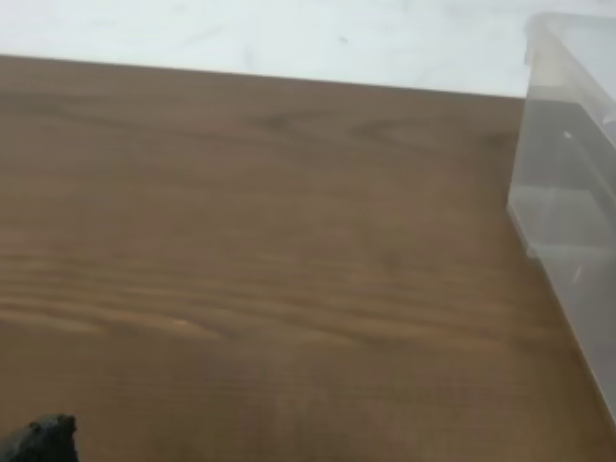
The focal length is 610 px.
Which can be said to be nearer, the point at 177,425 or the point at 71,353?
the point at 177,425

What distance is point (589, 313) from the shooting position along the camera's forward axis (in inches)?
12.63

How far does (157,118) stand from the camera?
0.516 m

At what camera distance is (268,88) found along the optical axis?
577mm

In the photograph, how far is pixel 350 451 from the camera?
27.6 cm

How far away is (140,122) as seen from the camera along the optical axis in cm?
50.8

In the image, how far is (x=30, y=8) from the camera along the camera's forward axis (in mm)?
560

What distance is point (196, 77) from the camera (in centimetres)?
58.7

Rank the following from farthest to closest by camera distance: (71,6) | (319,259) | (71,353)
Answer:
(71,6) → (319,259) → (71,353)

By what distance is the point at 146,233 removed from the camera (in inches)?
15.50

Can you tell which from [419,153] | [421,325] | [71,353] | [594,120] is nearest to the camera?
[594,120]

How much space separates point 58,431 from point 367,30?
0.520 metres

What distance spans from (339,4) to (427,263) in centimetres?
28.0

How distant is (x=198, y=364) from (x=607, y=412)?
21.1 centimetres

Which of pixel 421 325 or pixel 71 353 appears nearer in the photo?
pixel 71 353

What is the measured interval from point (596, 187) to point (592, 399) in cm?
11.1

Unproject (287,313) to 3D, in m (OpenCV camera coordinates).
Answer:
(-0.011, 0.047, 0.344)

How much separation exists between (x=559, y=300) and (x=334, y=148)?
22.0 centimetres

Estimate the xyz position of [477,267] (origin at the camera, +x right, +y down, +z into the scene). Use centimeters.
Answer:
(11.0, 2.4, 38.5)

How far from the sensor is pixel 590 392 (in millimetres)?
308

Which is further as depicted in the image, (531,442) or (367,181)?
(367,181)

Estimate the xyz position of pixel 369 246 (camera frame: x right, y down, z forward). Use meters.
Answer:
(0.041, 0.010, 0.396)

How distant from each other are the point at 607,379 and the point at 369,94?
366mm
